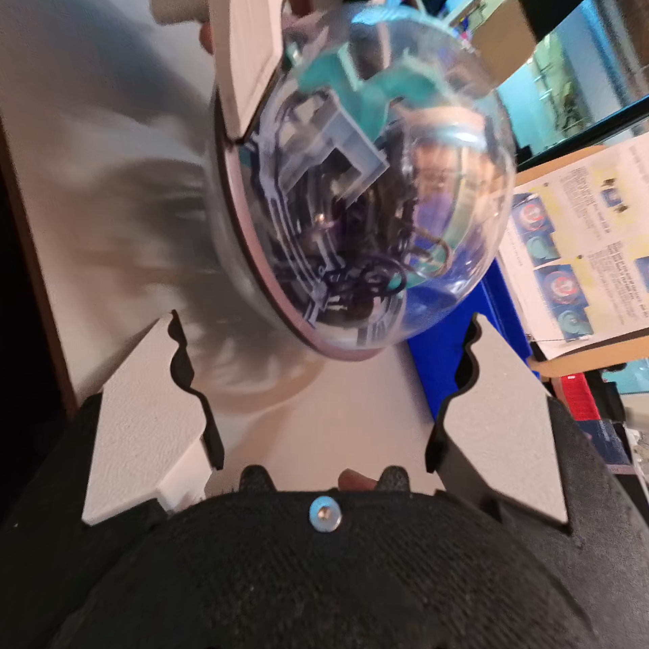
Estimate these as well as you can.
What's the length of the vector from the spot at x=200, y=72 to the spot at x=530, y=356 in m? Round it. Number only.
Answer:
0.55
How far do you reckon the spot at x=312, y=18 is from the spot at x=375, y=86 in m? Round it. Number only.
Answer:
0.04
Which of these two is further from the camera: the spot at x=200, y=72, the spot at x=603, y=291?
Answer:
spot at x=603, y=291
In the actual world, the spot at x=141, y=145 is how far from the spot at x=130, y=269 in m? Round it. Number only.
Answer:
0.08
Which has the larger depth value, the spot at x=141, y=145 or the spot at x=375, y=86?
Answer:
spot at x=141, y=145
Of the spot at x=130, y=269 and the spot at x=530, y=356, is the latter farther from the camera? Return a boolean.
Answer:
true
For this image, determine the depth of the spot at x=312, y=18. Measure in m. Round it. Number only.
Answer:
0.10
